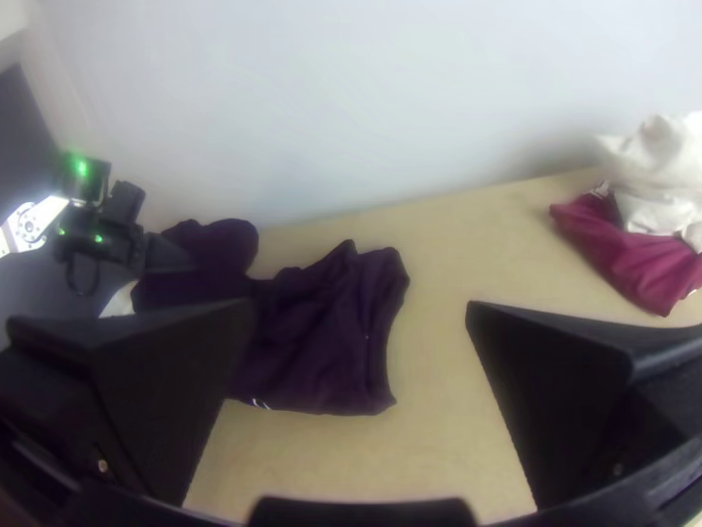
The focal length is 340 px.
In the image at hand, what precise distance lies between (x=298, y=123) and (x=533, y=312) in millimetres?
684

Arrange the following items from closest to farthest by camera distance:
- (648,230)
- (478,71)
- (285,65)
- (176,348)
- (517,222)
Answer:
(176,348), (648,230), (517,222), (478,71), (285,65)

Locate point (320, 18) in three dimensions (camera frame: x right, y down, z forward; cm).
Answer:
(-6.0, -43.5, 48.0)

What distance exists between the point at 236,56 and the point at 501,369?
73.3 cm

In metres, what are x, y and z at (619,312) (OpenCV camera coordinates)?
(0.262, 0.058, 0.250)

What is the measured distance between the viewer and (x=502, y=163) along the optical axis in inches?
23.05

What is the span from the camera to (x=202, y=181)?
892mm

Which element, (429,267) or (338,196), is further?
(338,196)

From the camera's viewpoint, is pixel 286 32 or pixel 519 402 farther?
pixel 286 32

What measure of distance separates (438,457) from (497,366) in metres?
0.22

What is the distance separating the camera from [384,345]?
0.35 m

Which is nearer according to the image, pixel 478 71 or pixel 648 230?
pixel 648 230

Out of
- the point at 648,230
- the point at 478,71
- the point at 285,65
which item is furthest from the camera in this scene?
the point at 285,65

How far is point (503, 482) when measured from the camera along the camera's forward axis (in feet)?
0.68

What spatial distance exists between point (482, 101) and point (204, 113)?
64.2 cm

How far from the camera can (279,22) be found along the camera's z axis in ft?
1.65

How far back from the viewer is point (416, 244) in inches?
19.11

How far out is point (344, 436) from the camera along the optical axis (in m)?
0.31

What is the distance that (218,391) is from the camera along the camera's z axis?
85mm

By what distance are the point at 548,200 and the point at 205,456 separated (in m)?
0.58

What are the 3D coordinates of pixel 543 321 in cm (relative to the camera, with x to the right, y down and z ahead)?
(4.4, 1.4, 6.7)

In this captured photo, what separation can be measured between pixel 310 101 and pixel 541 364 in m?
0.67

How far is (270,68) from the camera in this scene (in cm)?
58.4
